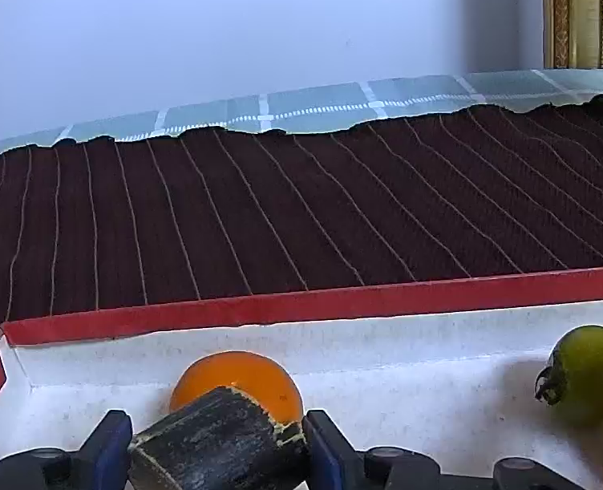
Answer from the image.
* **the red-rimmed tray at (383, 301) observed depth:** 8.5 in
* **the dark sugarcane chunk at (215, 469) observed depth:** 4.8 in
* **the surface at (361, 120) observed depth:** 18.0 in
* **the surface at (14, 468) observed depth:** 3.4 in
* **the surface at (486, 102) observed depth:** 18.7 in
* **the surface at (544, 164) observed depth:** 14.5 in
